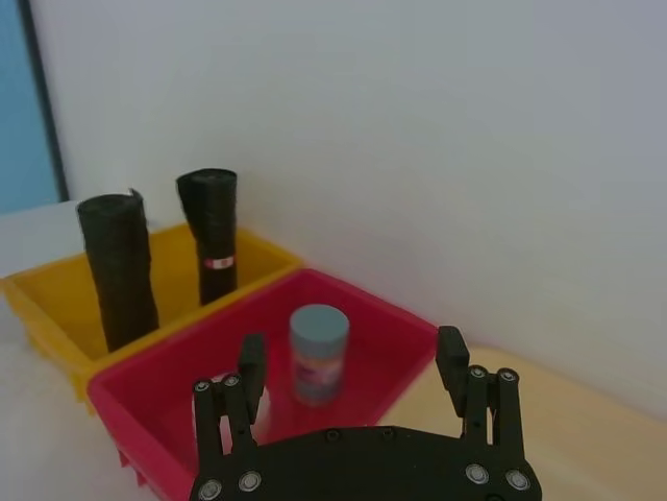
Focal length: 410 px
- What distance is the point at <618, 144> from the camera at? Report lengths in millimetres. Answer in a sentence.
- The estimated depth of the point at <618, 144> from the camera is 270 mm.
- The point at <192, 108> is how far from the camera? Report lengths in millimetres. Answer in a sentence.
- The range from the camera to the point at <192, 108> is 511 mm.
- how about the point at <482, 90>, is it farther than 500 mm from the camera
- Nope.
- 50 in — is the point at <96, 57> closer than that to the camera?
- Yep.
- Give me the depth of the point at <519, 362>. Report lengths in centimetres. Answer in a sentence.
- The point at <519, 362> is at a depth of 35 cm.
